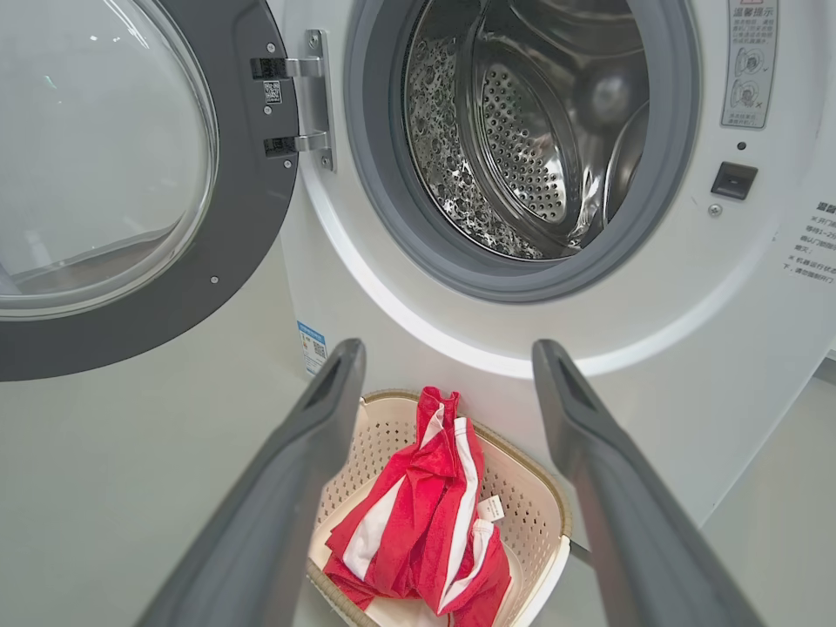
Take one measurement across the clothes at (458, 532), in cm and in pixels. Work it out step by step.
Physical size ≈ 17.0 cm
Endpoints: (376, 479), (509, 565)
Size in the image = √((509 − 376)² + (565 − 479)²) = 158 px
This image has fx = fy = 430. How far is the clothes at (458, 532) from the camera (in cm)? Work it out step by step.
Depth = focal length × physical size / size in the image = 430 × 17.0 / 158 = 46.3 cm
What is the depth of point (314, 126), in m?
0.451
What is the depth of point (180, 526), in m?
0.538
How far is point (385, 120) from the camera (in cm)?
45.6
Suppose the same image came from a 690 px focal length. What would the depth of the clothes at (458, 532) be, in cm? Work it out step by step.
Depth = focal length × physical size / size in the image = 690 × 17.0 / 158 = 74.2 cm
